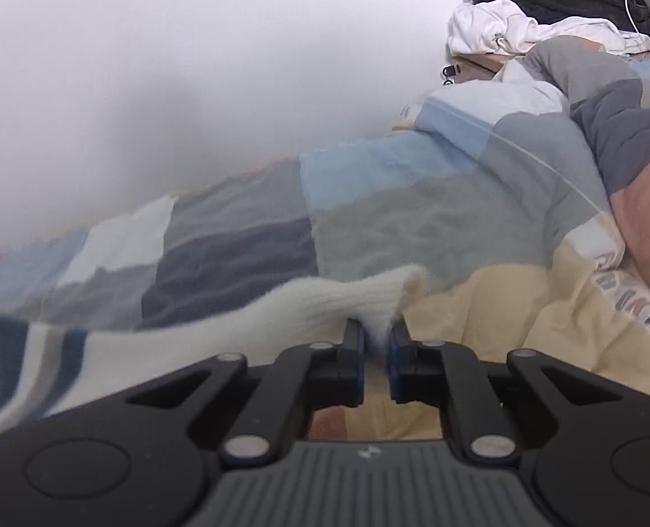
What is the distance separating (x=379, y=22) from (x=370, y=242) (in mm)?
798

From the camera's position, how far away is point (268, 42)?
0.899m

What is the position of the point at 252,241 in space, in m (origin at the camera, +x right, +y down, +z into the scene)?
(-0.068, -0.020, 0.386)

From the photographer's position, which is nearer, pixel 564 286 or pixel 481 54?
pixel 564 286

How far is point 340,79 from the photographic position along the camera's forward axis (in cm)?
96.9

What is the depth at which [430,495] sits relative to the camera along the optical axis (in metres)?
0.049

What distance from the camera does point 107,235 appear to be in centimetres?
51.2

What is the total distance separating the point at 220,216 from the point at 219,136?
654mm

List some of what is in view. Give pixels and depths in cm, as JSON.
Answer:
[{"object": "quilt", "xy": [478, 216], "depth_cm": 32.4}]

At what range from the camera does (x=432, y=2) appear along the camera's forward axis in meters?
0.865

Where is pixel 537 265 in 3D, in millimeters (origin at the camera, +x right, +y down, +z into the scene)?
(150, 4, 270)

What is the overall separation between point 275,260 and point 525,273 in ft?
0.663

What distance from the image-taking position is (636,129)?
27.8 centimetres

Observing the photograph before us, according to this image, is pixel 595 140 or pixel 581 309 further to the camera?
pixel 595 140

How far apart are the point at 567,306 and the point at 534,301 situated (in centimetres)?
2.3

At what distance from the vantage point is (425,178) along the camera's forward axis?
1.280ft

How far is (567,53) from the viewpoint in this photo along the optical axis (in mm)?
420

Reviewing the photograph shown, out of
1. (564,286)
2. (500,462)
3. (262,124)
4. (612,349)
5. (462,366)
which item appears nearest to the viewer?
(500,462)
